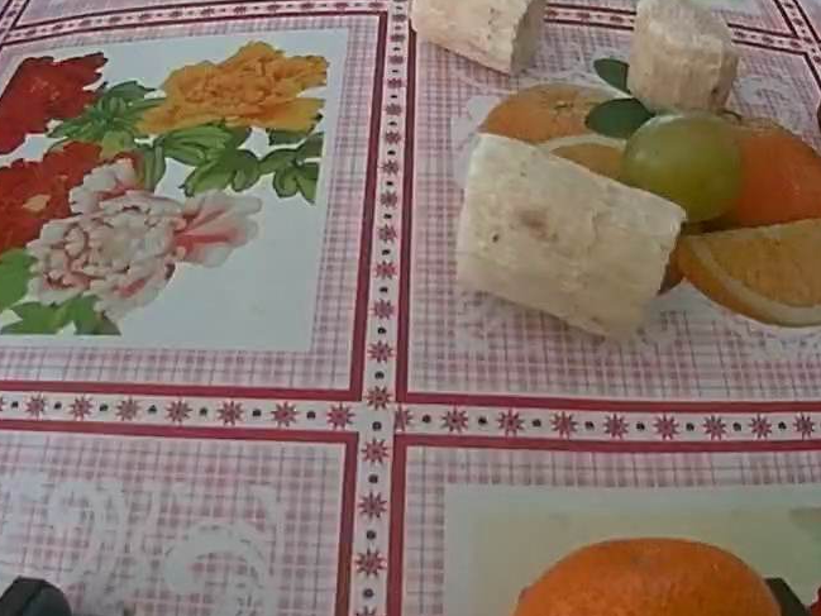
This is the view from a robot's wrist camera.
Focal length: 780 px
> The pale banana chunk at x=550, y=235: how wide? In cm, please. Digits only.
3.4
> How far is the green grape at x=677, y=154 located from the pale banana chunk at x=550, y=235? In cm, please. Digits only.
4.1
